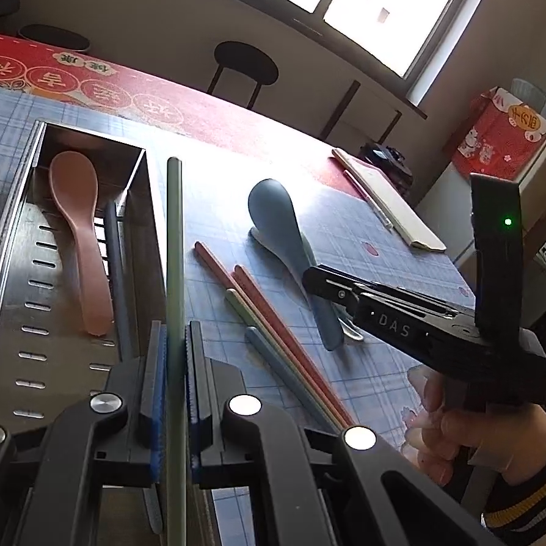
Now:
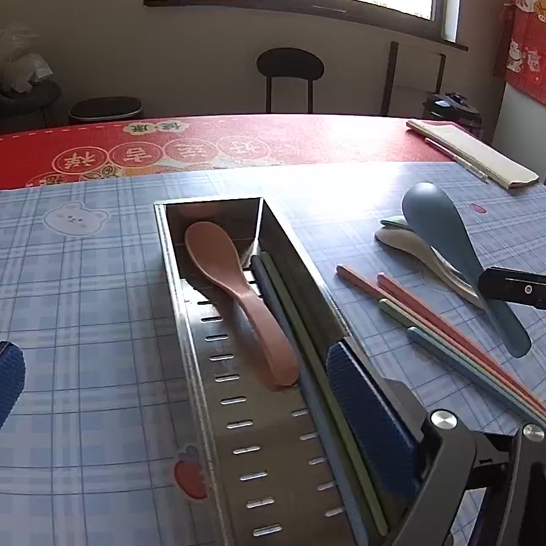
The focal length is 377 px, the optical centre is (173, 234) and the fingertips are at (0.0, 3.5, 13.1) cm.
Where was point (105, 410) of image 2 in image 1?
out of view
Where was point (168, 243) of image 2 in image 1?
[31, 159]
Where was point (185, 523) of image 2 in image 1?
out of view
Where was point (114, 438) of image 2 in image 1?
out of view
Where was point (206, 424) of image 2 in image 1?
out of view
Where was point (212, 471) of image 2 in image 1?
out of view
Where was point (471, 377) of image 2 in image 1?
[302, 400]
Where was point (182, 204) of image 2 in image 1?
[63, 129]
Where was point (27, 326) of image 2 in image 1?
out of view
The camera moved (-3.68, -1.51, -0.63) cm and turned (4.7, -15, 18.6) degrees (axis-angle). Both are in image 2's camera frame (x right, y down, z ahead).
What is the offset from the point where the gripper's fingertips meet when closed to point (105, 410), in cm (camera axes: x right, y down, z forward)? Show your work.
In image 1: out of view, so can't triangulate
Depth ≈ 19.4 cm
Right of the camera ≈ -3.8 cm
Down from the camera ≈ 9.9 cm
Offset = (right, down, depth) - fingertips = (-3.8, 9.9, 19.4) - (0.0, 3.5, 13.1) = (-3.8, 6.4, 6.3) cm
If I closed now, would that point be between the fingertips? no
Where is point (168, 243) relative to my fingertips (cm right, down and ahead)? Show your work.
In image 1: (31, 159)
Lens distortion: too large to triangulate
Depth ≈ 25.5 cm
Right of the camera = (x - centre x) * depth / focal length = (168 - 173) * 25.5 / 377 = -0.3 cm
Down from the camera = (y - centre y) * depth / focal length = (243 - 234) * 25.5 / 377 = 0.6 cm
Offset = (right, down, depth) - fingertips = (-0.3, 0.6, 25.5) - (0.0, 3.5, 13.1) = (-0.3, -2.9, 12.4) cm
If I closed now, would that point be between the fingertips? no
